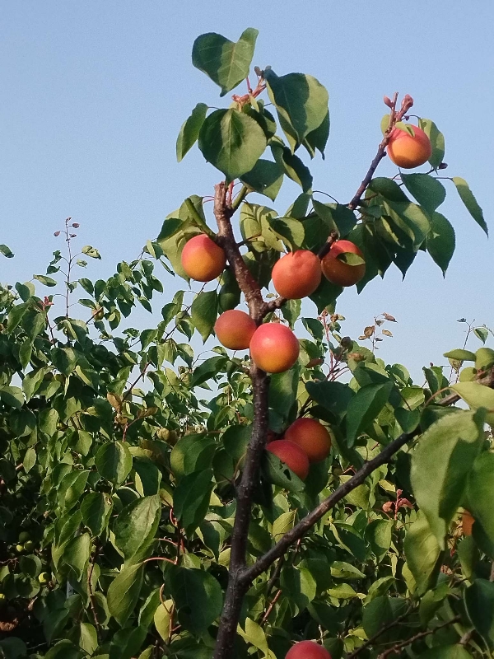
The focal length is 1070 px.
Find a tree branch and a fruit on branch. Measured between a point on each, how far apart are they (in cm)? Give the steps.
Tree branch: pixel (382, 146), depth ~ 101.9 cm
Fruit on branch: pixel (274, 348), depth ~ 94.4 cm
Gap across the image ~ 21.7 cm
Depth gap = 101.9 - 94.4 = 7.5 cm
Straight-line distance = sqrt(gap across the image**2 + depth gap**2) = sqrt(21.7**2 + 7.5**2) = 23.0 cm
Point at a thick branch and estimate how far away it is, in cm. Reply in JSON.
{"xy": [323, 508], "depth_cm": 91.8}
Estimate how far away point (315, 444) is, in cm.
102.2
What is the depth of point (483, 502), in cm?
69.5
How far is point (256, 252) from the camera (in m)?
1.061
